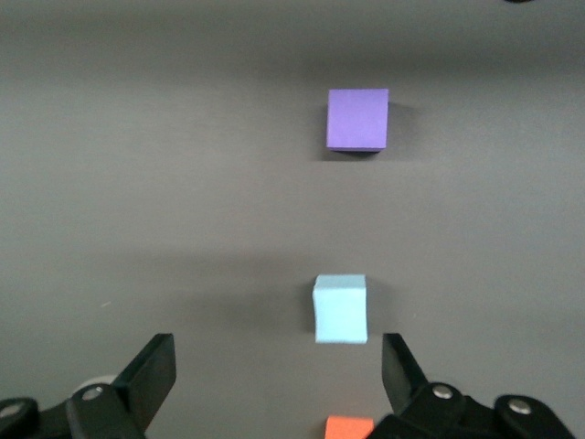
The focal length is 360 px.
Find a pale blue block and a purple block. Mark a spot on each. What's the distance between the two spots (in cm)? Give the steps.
Pale blue block: pixel (342, 309), depth ≈ 38.9 cm
Purple block: pixel (358, 118), depth ≈ 36.4 cm
Offset across the image ≈ 20.4 cm
Depth offset = 38.9 - 36.4 = 2.5 cm
Straight-line distance = √(offset across the image² + depth offset²) = √(20.4² + 2.5²) = 20.6 cm
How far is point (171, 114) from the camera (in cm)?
45.6
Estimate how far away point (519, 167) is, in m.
0.401
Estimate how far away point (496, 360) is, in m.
0.434
